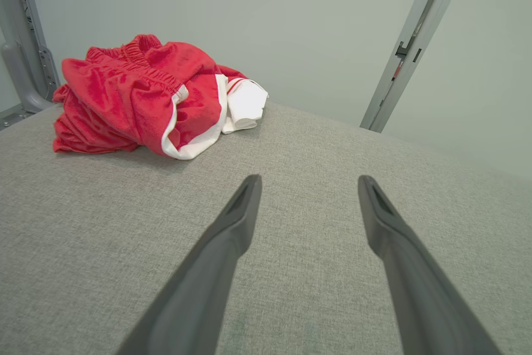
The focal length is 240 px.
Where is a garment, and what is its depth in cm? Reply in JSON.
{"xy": [149, 96], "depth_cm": 21.4}
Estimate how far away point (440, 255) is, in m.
0.237
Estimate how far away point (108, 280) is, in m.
0.154
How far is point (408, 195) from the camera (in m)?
0.298
